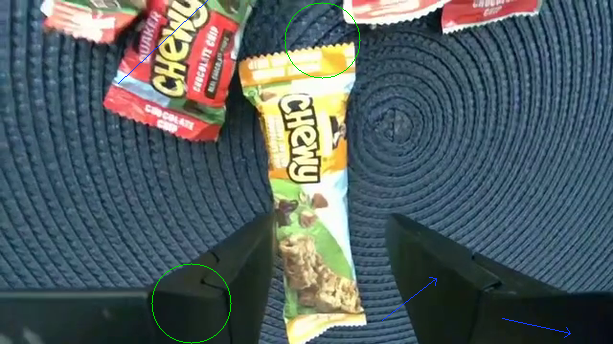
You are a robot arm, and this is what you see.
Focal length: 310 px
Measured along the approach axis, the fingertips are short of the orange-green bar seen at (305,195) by 0.022 metres.
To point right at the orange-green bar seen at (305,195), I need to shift 0.012 metres left and 0.003 metres up.
